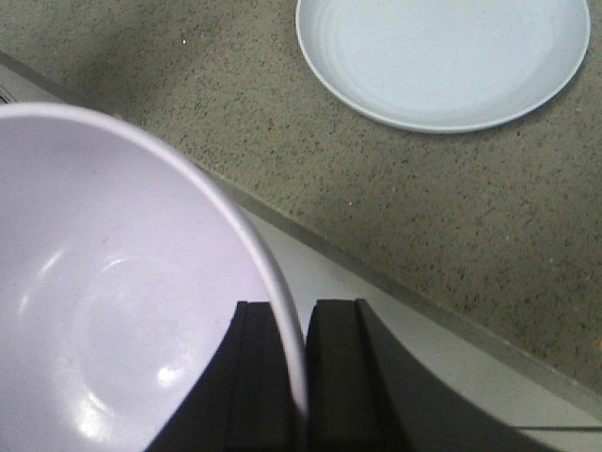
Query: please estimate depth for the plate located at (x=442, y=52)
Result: 39.2 centimetres.
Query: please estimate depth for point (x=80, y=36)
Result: 44.2 centimetres.
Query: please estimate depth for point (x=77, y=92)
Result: 41.4 centimetres.
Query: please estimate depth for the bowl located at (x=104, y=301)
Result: 15.4 centimetres.
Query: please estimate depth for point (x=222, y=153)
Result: 37.3 centimetres.
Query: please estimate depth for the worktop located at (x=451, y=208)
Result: 33.6 centimetres.
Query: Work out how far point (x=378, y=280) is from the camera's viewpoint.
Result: 34.0 centimetres.
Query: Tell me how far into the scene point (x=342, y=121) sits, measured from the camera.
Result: 37.7 centimetres.
